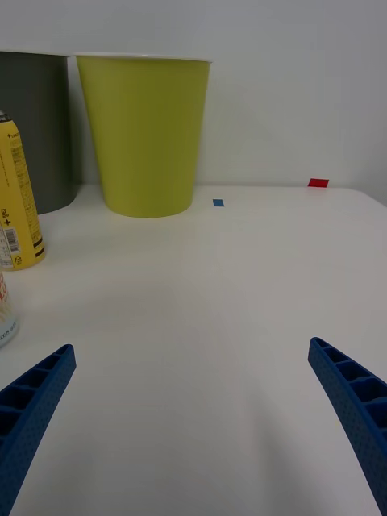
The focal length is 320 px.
### Do you know how wide the light green bin at <145, 130> is (inches)? A rough figure will do.
About 7 in

